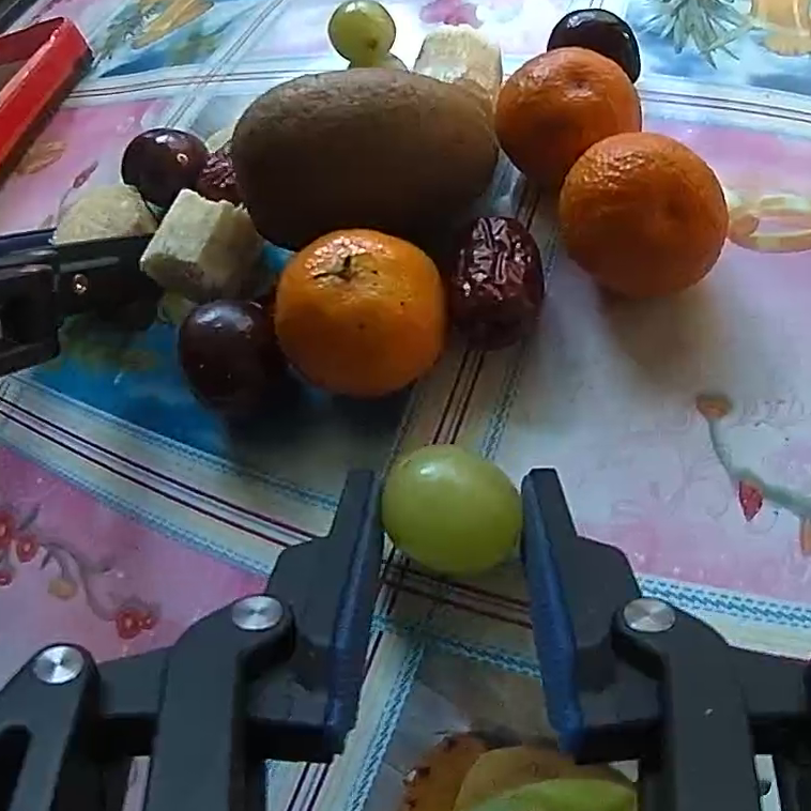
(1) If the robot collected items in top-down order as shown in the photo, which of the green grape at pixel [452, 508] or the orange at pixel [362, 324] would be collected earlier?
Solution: the orange
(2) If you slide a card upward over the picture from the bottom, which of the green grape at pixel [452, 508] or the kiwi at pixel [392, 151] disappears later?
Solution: the kiwi
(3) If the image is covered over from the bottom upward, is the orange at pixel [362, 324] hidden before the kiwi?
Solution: yes
